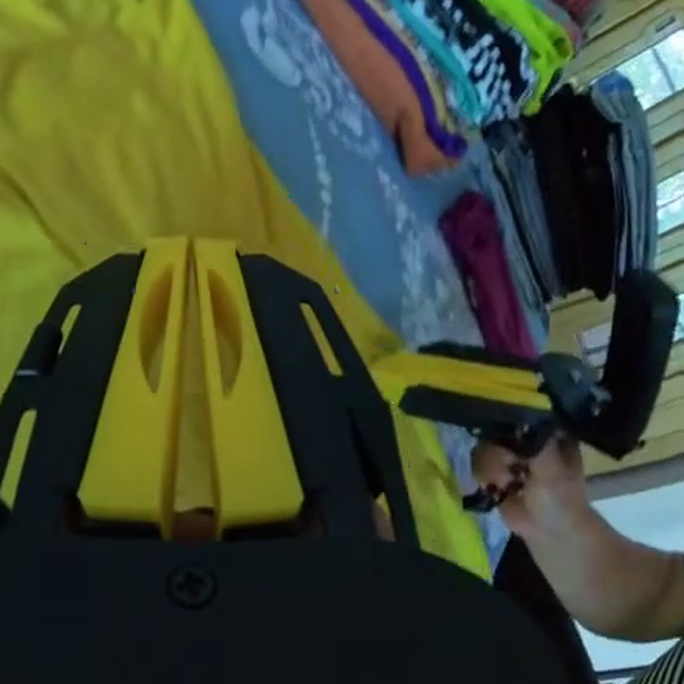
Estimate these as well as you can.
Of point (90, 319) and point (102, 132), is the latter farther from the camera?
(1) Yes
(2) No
(1)
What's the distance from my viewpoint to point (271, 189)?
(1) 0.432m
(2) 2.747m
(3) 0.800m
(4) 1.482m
(1)
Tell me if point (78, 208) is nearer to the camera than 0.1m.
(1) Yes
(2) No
(2)
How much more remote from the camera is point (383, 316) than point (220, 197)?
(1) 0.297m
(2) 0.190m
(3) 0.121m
(2)
